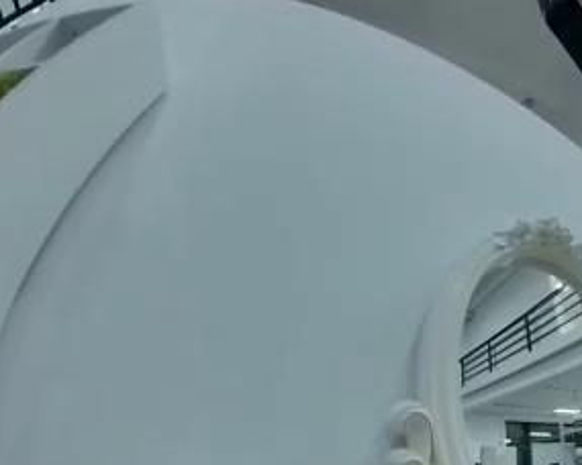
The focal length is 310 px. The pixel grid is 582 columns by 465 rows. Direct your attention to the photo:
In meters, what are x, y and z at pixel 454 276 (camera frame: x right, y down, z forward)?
(0.265, 0.063, 0.458)

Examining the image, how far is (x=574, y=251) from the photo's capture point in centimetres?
47.2

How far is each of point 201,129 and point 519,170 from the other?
2.762 ft

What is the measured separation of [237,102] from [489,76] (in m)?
4.335

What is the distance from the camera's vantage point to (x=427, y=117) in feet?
2.851

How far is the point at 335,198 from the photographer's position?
63.1cm

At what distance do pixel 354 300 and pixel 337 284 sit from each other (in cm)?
3.9

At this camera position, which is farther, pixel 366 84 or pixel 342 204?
pixel 366 84

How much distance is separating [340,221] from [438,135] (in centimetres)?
45.2

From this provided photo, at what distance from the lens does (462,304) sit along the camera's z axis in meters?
0.424

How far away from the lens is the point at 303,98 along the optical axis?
882mm

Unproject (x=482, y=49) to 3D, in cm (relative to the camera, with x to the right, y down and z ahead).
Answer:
(223.6, -259.3, 348.7)

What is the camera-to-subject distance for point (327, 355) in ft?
1.409

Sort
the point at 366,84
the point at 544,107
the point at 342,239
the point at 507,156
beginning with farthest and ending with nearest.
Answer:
the point at 544,107 → the point at 366,84 → the point at 507,156 → the point at 342,239

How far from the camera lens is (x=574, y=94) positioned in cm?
302.6

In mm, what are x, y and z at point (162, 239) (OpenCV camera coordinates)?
(-226, 6, 575)

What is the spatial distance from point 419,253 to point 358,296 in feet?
0.507

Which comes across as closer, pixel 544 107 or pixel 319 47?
pixel 319 47

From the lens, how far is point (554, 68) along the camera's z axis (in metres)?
3.045

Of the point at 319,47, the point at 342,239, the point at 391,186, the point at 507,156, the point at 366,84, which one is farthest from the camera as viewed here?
the point at 319,47

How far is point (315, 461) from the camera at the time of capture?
33.4 cm

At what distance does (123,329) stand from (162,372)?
0.323 ft

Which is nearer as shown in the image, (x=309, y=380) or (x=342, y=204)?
(x=309, y=380)
